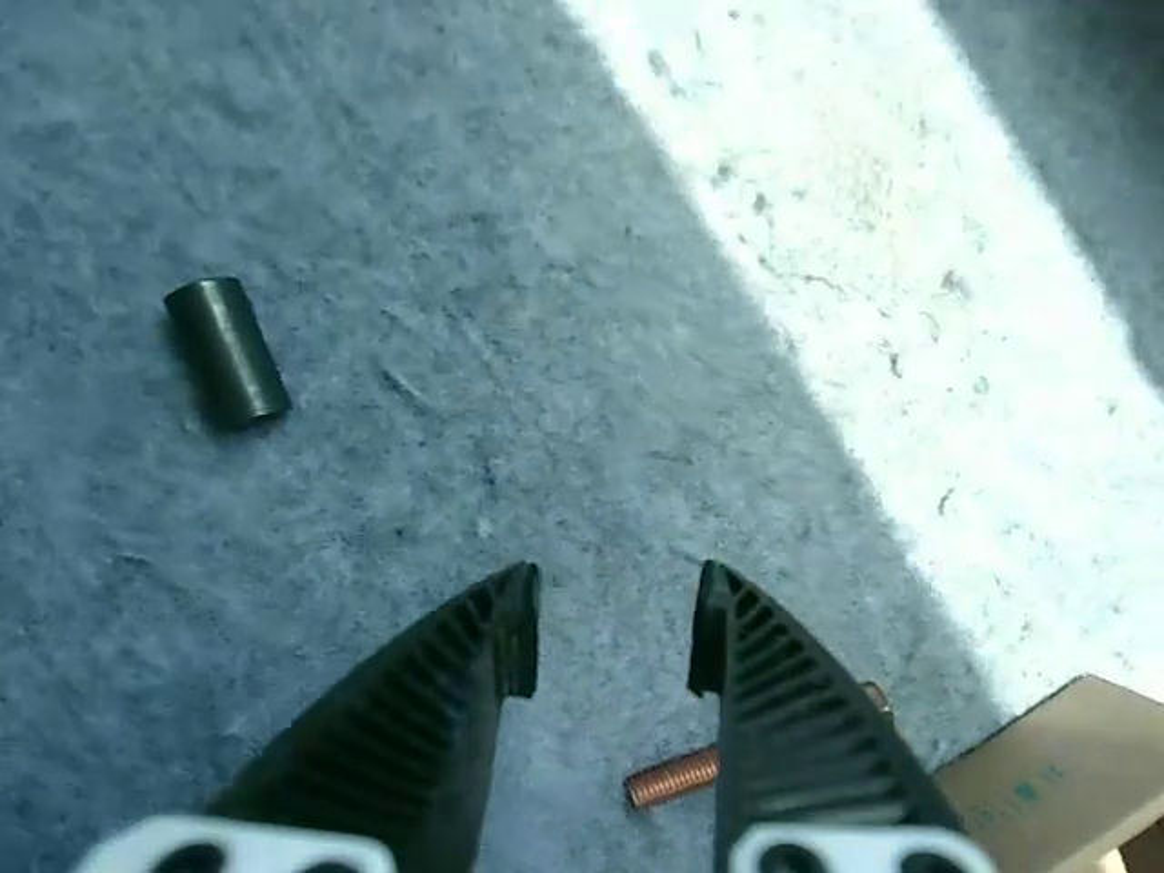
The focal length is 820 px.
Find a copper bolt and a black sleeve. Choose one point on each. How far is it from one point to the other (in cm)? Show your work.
Copper bolt: at (677, 781), depth ~ 22.1 cm
Black sleeve: at (228, 351), depth ~ 19.2 cm
Offset in the image plane ~ 15.5 cm
Depth offset = 22.1 - 19.2 = 2.9 cm
Total distance = sqrt(offset in the image plane**2 + depth offset**2) = sqrt(15.5**2 + 2.9**2) = 15.8 cm
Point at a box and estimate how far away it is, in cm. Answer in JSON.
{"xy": [1073, 766], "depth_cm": 21.6}
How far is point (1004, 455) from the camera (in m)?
0.244
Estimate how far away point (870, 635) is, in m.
0.237
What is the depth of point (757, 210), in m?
0.229
